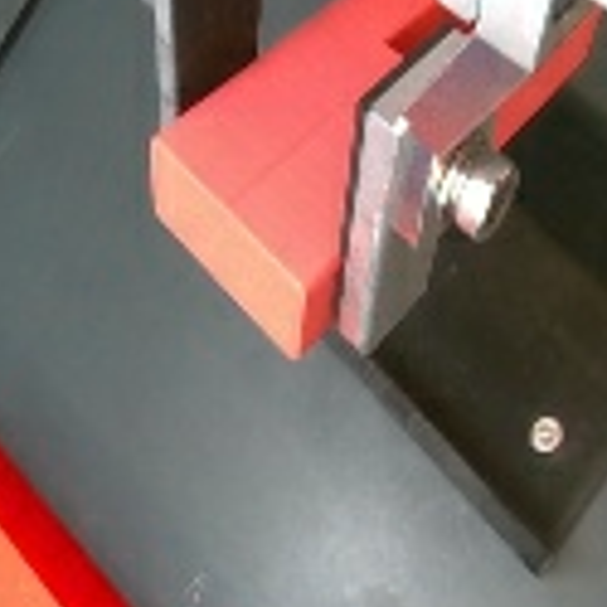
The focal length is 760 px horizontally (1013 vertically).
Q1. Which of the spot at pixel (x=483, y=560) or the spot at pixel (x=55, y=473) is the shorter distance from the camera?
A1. The spot at pixel (x=483, y=560)

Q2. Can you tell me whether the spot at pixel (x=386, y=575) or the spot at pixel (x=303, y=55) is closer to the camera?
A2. The spot at pixel (x=303, y=55)

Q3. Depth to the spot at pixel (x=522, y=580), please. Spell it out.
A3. Twenty-nine centimetres

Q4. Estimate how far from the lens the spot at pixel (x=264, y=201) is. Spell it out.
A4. Fourteen centimetres

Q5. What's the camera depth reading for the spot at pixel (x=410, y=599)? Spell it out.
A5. Thirty centimetres

